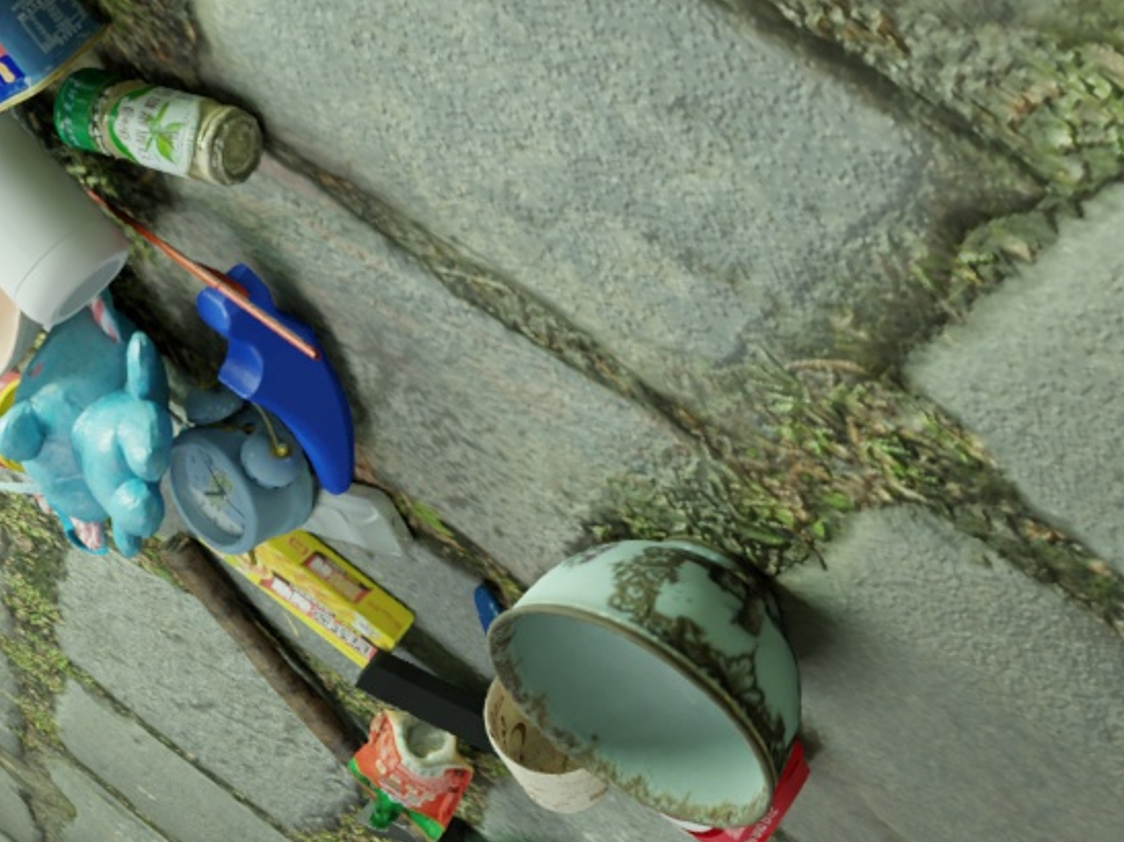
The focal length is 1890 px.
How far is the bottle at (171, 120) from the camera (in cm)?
91.4
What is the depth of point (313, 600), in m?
1.231
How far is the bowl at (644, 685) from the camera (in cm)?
92.8
